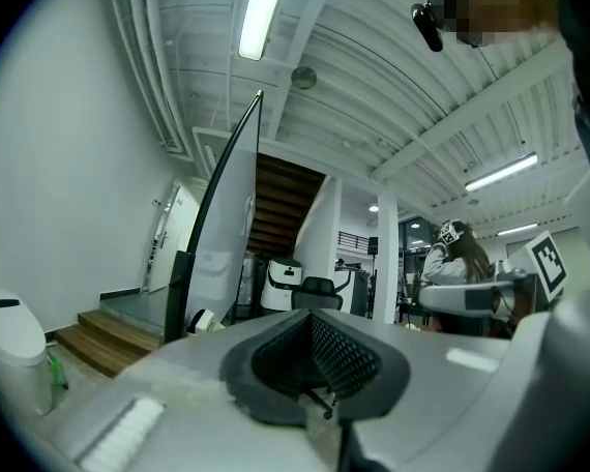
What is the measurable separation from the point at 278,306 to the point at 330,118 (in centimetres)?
263.8

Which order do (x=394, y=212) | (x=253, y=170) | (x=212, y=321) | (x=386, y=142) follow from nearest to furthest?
(x=212, y=321)
(x=253, y=170)
(x=386, y=142)
(x=394, y=212)

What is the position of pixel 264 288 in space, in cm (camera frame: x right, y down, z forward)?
(-48.9, 83.6, 243.0)

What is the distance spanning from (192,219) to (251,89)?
10.610 ft

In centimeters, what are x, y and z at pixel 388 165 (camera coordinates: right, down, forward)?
(136.9, -103.7, 194.3)

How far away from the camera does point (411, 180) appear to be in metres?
2.21

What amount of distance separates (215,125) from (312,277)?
7.856 feet

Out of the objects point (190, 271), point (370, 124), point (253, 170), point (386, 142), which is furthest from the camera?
point (386, 142)

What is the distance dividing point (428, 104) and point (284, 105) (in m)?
1.52

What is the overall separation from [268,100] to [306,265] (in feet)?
7.84

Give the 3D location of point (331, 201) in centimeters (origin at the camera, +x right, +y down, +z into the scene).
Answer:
(54.9, -51.9, 226.1)

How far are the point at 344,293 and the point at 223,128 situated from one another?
2993mm

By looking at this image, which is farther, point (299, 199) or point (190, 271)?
point (299, 199)

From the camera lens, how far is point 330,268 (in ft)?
6.46

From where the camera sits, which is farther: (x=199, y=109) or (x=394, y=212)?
(x=394, y=212)

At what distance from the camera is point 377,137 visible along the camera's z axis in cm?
163.4

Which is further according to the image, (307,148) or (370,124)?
(307,148)

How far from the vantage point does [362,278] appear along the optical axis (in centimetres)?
232.5

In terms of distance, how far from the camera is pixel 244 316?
218.0 centimetres

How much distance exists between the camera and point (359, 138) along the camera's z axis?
171.6 centimetres

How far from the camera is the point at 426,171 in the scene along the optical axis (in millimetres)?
1875

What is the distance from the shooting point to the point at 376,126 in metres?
1.50

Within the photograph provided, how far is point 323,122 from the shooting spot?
5.261ft
